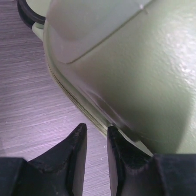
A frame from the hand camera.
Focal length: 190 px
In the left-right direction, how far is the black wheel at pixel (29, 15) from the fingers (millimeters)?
left by 78 mm

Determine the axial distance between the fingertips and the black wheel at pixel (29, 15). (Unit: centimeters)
13.5 cm

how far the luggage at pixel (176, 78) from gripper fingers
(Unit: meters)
0.090 m

